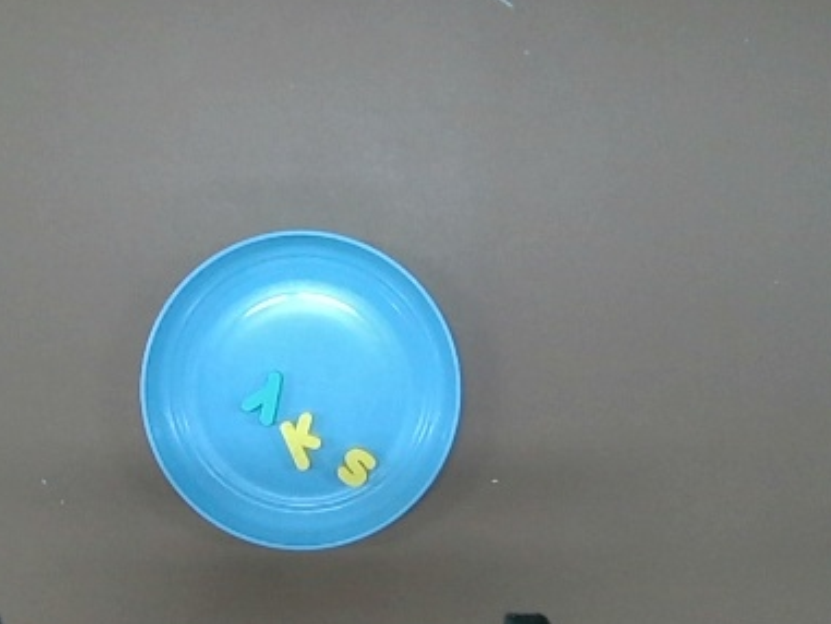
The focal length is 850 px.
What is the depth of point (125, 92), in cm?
54.5
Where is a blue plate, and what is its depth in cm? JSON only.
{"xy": [260, 315], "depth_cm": 53.9}
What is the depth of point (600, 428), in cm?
53.7
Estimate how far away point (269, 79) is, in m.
0.541
